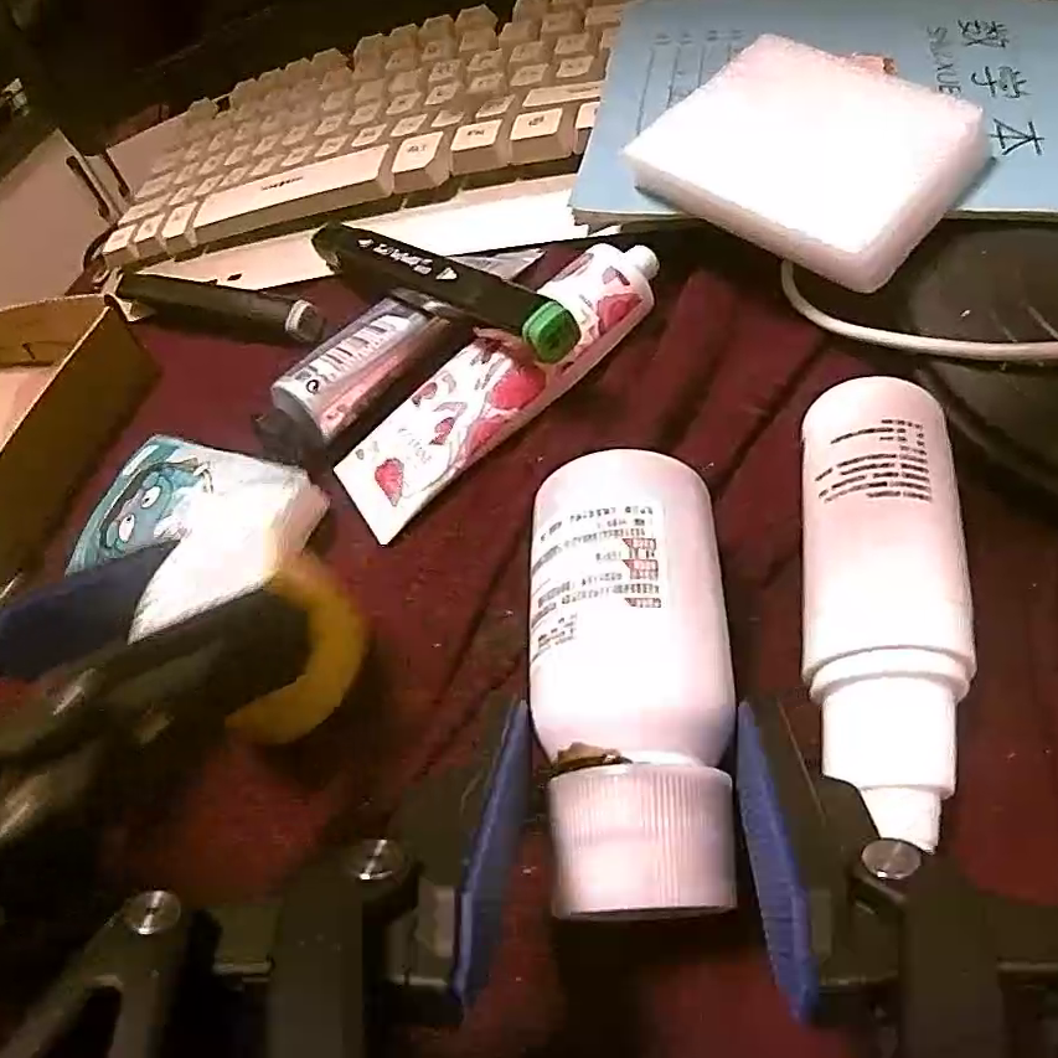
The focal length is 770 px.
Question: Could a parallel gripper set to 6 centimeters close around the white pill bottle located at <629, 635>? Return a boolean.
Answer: True

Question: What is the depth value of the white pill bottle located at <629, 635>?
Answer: 11.3 centimeters.

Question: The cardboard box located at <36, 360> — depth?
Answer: 30.1 centimeters.

